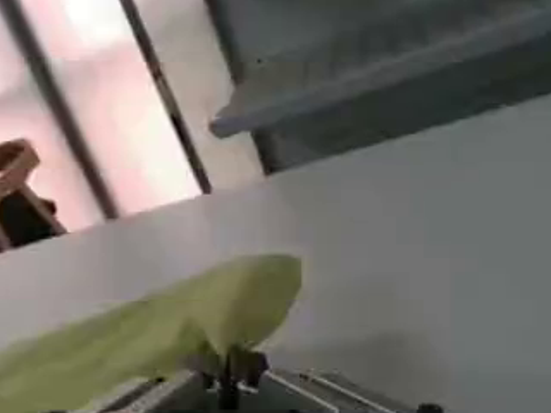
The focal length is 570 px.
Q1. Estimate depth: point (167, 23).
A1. 1669 millimeters.

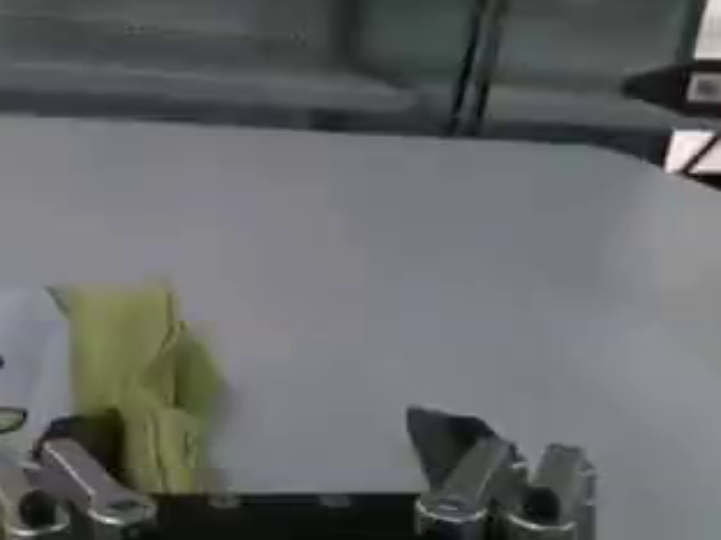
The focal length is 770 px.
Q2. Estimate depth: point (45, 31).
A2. 1260 millimeters.

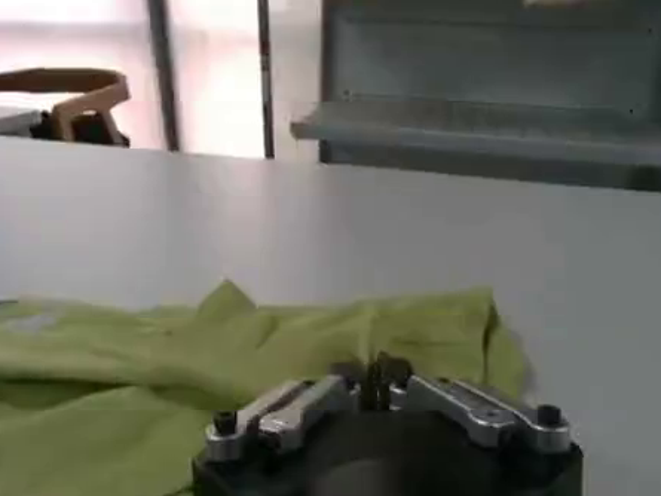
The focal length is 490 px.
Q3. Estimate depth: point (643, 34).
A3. 1231 millimeters.

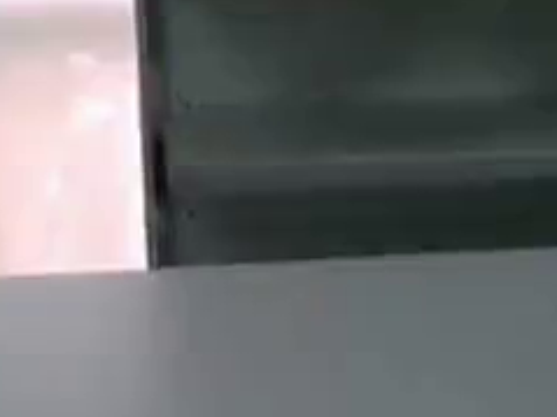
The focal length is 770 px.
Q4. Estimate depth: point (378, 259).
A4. 568 millimeters.

